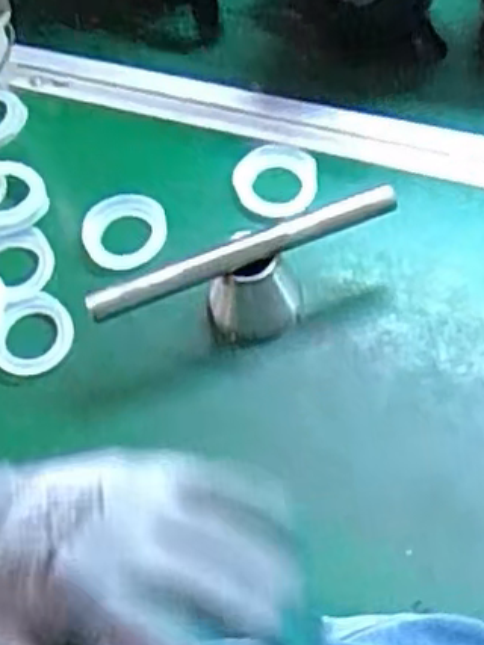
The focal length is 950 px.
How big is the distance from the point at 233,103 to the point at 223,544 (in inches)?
17.31

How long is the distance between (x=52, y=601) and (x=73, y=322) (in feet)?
1.016

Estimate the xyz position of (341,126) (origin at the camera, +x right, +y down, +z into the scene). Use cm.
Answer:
(7.4, -14.6, 71.1)

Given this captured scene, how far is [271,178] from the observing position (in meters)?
0.693

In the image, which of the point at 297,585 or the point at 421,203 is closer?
the point at 297,585

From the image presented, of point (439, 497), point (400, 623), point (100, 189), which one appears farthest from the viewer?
point (100, 189)

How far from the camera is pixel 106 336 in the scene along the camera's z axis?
63.2cm

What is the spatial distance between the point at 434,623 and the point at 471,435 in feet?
0.577

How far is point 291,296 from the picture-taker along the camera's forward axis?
616mm

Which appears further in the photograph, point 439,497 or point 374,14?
point 374,14

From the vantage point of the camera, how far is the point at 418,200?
673mm

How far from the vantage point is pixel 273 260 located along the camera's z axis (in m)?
0.592

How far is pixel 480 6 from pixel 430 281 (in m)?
0.274

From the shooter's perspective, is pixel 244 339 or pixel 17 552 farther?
pixel 244 339

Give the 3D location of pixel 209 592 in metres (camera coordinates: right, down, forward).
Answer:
(-0.012, 0.103, 0.357)

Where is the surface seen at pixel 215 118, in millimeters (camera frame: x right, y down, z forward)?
(-20, -156, 736)

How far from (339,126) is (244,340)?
19.3 centimetres

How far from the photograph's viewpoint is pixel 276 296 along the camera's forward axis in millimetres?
610

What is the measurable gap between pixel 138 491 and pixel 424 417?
0.826 feet

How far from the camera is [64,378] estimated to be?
632mm

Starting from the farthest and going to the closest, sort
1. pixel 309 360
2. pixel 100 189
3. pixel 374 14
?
pixel 374 14
pixel 100 189
pixel 309 360

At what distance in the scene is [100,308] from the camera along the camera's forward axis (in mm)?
577

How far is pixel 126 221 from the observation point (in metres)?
0.684
